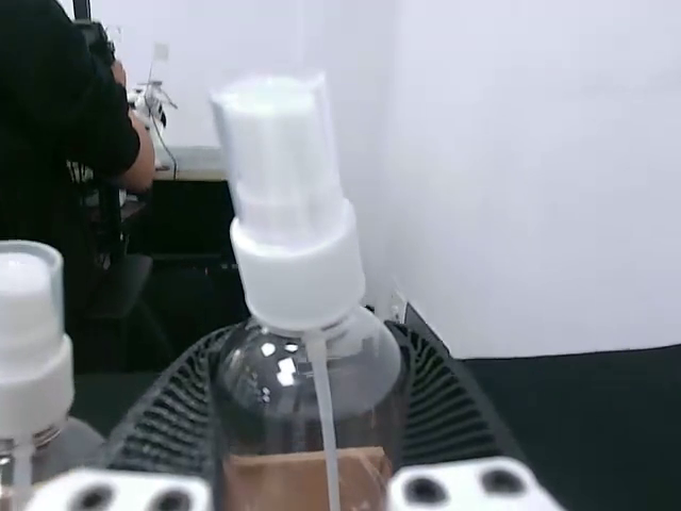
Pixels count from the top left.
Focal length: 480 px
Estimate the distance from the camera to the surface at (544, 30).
Approx. 85.8 cm
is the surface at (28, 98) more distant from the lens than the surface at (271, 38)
No
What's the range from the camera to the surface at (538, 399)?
Approx. 33.3 cm
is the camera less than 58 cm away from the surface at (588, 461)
Yes
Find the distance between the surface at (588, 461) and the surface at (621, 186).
Approx. 54.0 cm
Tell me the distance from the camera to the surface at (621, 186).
Approx. 70.2 cm
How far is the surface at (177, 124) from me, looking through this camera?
Approx. 193.3 cm
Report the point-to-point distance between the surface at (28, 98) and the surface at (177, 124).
Approx. 132.9 cm
